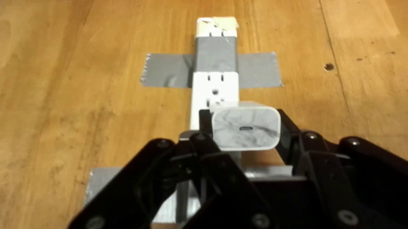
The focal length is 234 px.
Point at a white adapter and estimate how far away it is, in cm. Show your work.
Position in the image: (246, 141)
Edge pixels: (211, 126), (280, 126)
Span in pixels = 280 - 211 = 69 px
True span ≈ 4.3 cm
Distance = focal length * true span / span in pixels = 234 * 4.3 / 69 = 14.6 cm
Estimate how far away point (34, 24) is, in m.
0.33
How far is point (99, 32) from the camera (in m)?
0.32
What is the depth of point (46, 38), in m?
0.32
